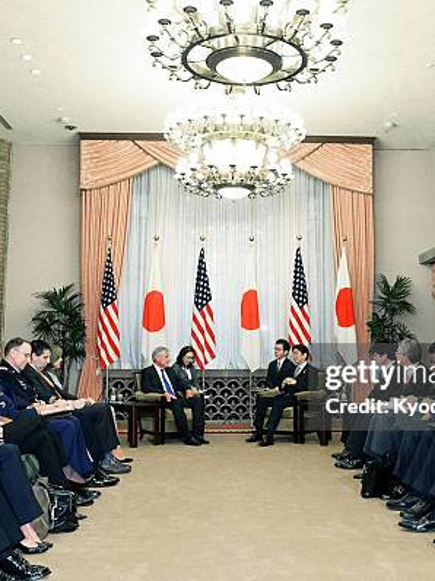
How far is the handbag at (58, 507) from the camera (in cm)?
444.1
